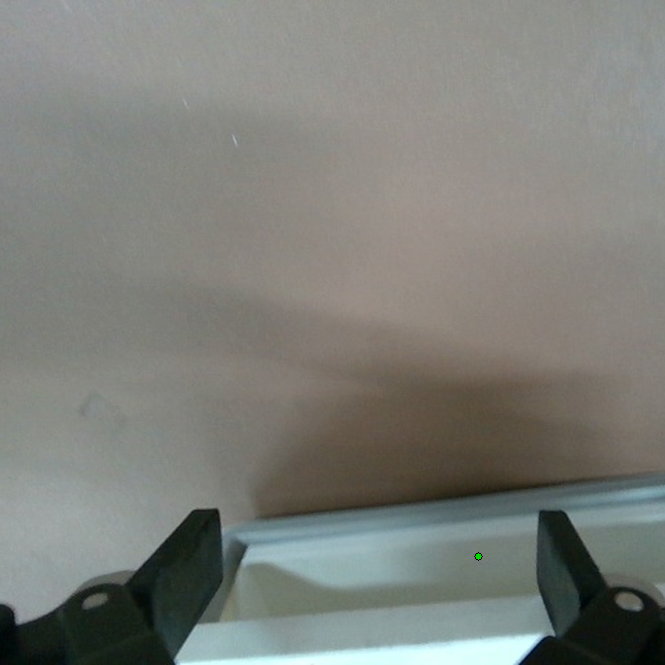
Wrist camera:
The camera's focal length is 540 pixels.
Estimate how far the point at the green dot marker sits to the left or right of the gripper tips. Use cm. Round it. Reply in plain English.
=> Looks like 5 centimetres to the right.
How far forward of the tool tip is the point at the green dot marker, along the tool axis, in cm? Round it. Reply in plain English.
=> About 13 centimetres along the axis.
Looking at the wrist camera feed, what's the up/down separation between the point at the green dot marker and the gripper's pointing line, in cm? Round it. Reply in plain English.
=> Nudge it 7 centimetres down.
